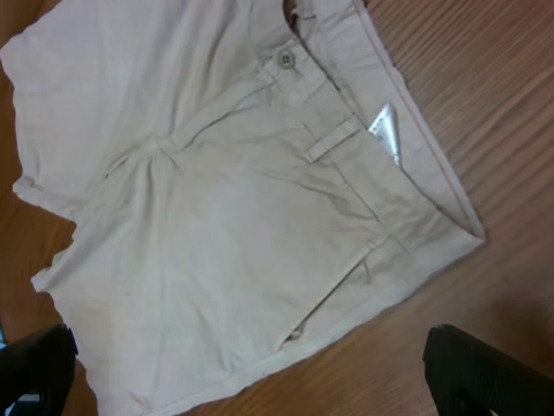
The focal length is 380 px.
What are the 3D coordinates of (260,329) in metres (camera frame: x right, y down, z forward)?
(-0.017, 0.121, 0.373)

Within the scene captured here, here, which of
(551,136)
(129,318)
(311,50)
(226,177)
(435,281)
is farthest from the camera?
(129,318)

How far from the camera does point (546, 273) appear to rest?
0.282 metres

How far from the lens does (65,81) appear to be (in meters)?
0.511

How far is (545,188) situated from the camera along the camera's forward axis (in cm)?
27.9

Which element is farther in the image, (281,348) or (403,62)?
(281,348)

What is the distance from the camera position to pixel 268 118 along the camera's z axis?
0.372 metres

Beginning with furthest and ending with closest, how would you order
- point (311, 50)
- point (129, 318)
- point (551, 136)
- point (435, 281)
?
point (129, 318)
point (311, 50)
point (435, 281)
point (551, 136)

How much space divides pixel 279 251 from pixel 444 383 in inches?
11.27

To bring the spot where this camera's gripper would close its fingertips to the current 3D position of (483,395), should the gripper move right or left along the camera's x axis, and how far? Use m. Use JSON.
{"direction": "right", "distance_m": 0.048}

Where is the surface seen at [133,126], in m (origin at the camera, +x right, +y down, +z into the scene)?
(-0.179, -0.101, 0.454)

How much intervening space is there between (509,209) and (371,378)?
0.182 meters

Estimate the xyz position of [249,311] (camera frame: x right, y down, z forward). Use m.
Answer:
(-0.028, 0.106, 0.385)

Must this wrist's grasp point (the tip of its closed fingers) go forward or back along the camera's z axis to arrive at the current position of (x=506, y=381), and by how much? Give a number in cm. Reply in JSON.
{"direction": "back", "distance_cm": 2.5}

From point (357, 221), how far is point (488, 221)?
99 millimetres

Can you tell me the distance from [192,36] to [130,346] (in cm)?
38.7

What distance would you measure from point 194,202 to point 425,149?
0.241 metres

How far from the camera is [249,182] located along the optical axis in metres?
0.384

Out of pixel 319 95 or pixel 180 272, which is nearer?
pixel 319 95

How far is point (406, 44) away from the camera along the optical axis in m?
0.314

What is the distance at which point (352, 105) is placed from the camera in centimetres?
33.5

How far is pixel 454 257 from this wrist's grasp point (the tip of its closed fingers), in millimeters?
227

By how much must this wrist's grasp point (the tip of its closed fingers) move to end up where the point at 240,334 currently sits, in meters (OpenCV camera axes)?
(-0.031, 0.097, 0.292)

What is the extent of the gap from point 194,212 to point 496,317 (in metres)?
0.297

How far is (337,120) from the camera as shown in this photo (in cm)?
34.2

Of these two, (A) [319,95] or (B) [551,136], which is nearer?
(B) [551,136]

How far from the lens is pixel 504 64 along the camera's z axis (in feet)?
0.938
